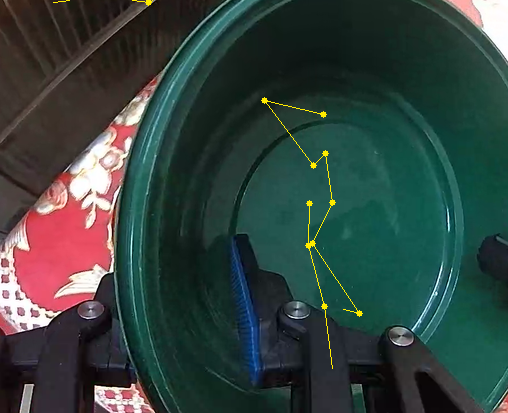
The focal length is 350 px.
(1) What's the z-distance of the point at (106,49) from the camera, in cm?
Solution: approx. 47.1cm
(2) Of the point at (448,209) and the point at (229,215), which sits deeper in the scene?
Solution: the point at (448,209)
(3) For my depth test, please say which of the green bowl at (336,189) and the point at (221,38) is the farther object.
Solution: the green bowl at (336,189)
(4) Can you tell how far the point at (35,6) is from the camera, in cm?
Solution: approx. 28.7cm
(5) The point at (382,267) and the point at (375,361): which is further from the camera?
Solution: the point at (382,267)
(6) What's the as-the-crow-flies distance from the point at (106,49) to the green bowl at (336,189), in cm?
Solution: approx. 48.1cm
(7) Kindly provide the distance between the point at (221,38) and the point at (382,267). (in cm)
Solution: approx. 12.1cm
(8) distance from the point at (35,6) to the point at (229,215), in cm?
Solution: approx. 36.1cm
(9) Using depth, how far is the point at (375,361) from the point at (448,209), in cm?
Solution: approx. 11.6cm
